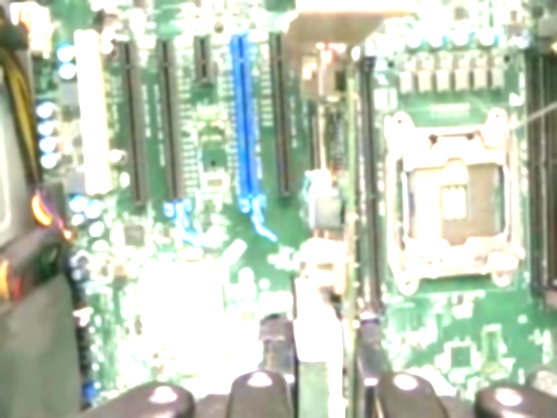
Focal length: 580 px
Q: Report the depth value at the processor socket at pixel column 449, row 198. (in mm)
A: 329
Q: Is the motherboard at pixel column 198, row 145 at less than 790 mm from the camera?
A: Yep.
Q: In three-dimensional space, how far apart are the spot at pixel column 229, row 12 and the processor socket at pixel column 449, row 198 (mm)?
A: 161
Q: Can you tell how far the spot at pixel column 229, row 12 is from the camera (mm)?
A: 314
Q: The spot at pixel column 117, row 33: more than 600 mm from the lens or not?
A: Nope.
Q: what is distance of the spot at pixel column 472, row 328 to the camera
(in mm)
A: 343
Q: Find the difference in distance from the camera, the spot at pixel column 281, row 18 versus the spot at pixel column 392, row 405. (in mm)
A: 209
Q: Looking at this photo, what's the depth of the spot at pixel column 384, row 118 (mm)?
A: 324
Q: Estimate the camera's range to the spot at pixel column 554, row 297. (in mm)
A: 328
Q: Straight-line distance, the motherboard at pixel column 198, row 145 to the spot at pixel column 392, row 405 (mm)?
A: 238
